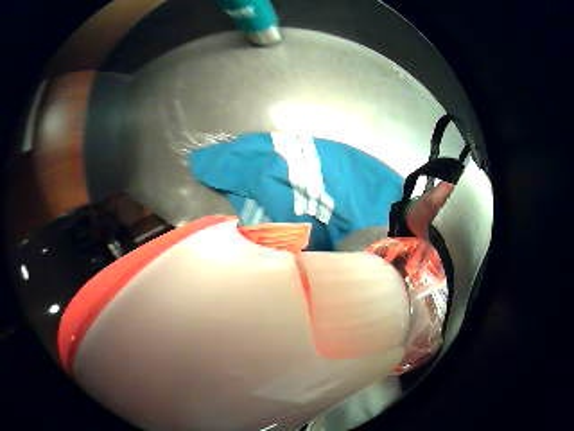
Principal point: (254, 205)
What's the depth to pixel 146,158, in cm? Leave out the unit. 40.7
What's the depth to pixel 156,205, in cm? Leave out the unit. 47.0
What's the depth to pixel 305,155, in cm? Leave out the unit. 21.8
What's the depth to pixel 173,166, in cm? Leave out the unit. 37.0
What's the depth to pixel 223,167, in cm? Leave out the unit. 27.0
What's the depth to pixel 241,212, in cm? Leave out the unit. 31.0
